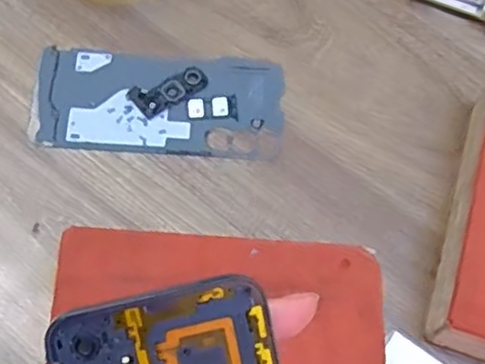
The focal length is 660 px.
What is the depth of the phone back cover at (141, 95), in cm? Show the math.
Edges: (34, 97), (283, 112)
True span: about 15.4 cm
Span in the image = sqrt((283 - 34)^2 + (112 - 97)^2) = 249 px
Distance from the camera = focal length * true span / span in the image = 660 * 15.4 / 249 = 40.8 cm
